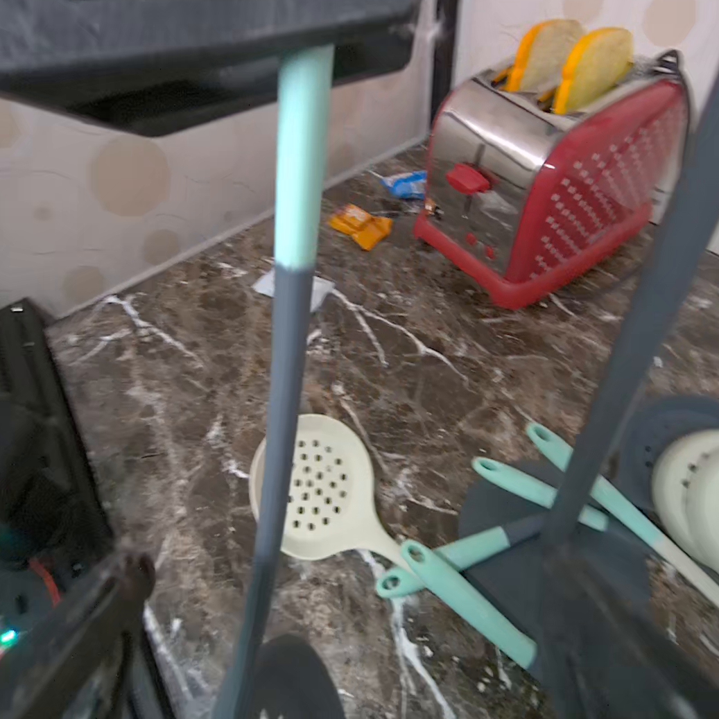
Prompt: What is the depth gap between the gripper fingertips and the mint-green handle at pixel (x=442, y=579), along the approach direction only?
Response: Roughly 15.2 cm ahead of the tips.

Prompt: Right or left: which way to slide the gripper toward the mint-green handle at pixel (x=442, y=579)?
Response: My answer: right.

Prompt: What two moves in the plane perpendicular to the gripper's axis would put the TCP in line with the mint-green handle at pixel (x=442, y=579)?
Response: Shift 7.0 cm to the right and 22.2 cm down.

